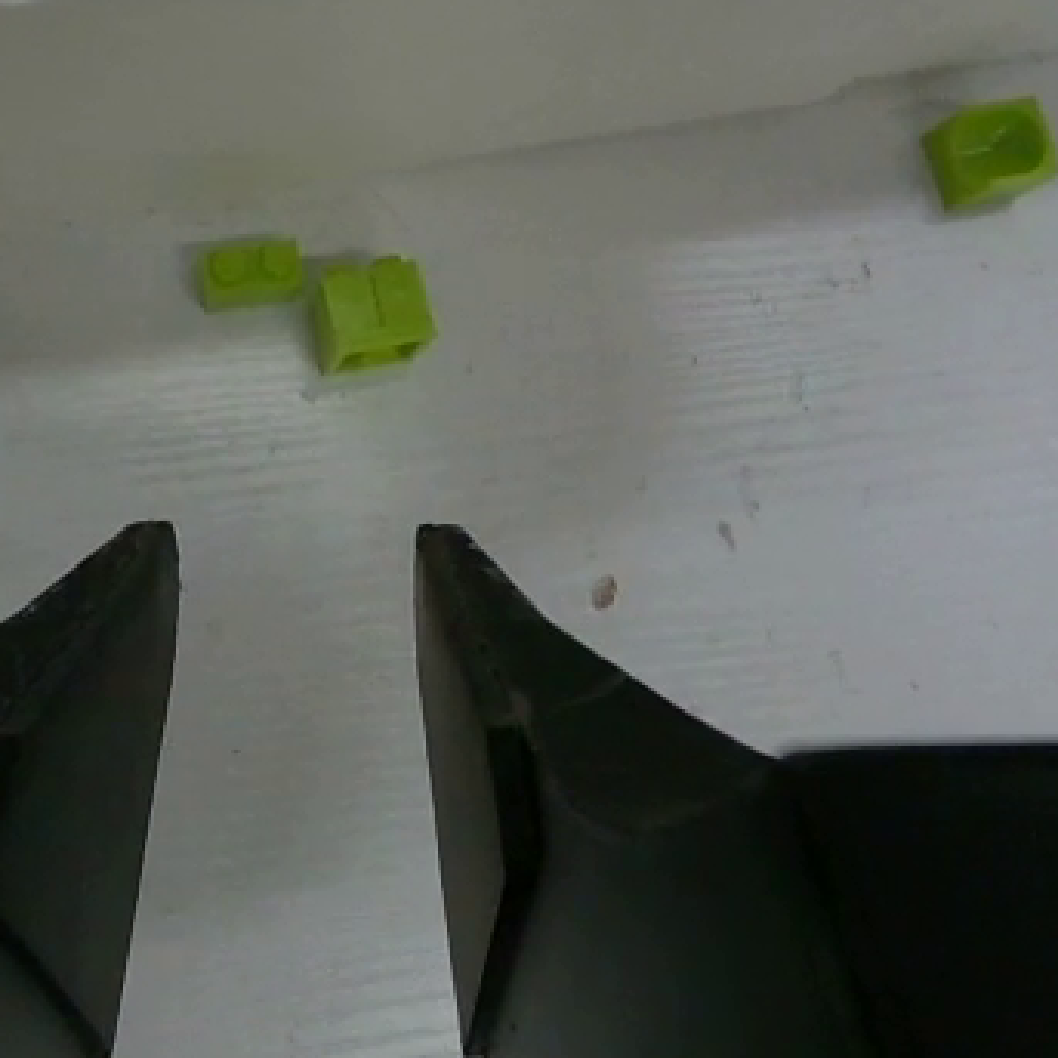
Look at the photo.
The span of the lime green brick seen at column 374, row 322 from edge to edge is seventeen millimetres.
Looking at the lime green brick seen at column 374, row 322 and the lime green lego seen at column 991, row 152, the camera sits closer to the lime green brick.
